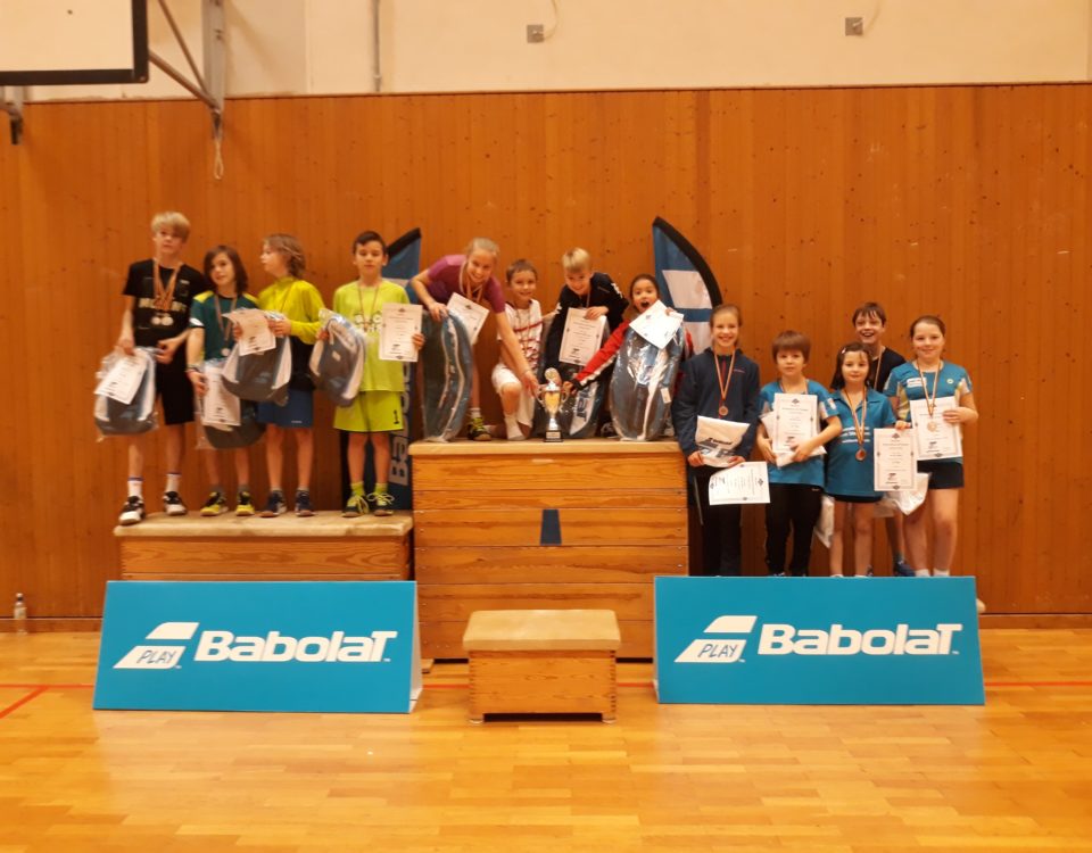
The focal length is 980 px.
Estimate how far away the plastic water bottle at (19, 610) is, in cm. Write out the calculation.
Opposite edges: (20, 592), (20, 633)
Physical span ~ 21.0 cm
Span in the image = 633 - 592 = 41 px
Distance from the camera = focal length * physical span / span in the image = 980 * 21.0 / 41 = 502.0 cm
